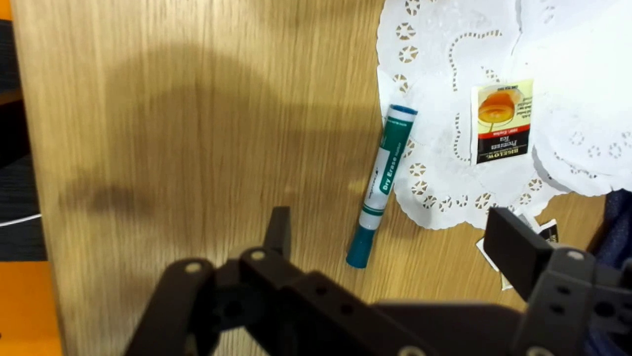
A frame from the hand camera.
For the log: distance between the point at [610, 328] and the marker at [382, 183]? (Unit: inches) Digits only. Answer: 6.1
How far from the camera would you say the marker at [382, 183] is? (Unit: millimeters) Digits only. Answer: 255
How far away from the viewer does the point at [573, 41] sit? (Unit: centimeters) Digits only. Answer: 26.0
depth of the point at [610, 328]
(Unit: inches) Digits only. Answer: 4.5
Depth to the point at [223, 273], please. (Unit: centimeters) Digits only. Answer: 11.4
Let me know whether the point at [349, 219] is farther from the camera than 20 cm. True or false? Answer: true
